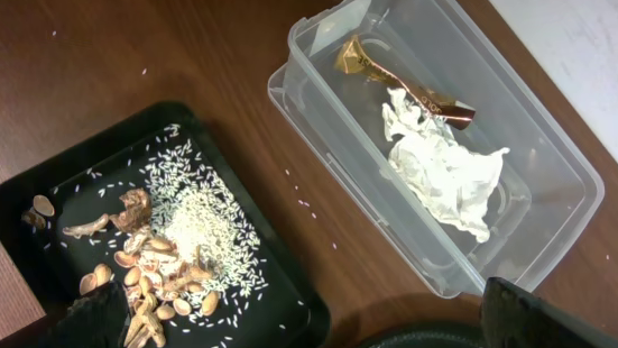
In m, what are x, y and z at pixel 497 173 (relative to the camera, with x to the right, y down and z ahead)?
(0.220, -0.001, 0.423)

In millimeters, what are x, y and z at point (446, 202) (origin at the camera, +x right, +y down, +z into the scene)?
(155, 32, 408)

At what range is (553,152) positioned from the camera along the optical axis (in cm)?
38.5

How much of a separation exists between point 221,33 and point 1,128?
9.41 inches

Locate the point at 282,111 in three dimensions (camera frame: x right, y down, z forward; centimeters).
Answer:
(-3.1, -7.0, 41.3)

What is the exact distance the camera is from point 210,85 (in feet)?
1.317

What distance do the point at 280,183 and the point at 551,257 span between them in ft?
0.882

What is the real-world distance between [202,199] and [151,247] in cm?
6.5

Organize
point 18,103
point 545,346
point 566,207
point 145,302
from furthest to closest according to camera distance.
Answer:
point 566,207 → point 18,103 → point 145,302 → point 545,346

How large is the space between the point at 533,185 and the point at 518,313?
41.9 cm

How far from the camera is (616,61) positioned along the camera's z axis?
1.494 ft

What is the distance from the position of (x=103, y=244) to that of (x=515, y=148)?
45.1 cm

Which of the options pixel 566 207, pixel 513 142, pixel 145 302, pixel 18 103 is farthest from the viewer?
pixel 513 142

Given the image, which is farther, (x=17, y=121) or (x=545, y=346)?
(x=17, y=121)

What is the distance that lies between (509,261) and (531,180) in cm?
10.9

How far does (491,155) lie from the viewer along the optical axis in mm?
425

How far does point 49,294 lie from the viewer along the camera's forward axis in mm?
312

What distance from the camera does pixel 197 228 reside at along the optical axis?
359 millimetres

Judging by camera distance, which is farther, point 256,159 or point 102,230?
point 256,159

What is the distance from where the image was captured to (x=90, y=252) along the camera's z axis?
335 mm

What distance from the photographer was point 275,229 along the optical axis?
0.383 meters

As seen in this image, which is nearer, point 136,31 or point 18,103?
point 18,103

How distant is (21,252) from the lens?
1.022ft
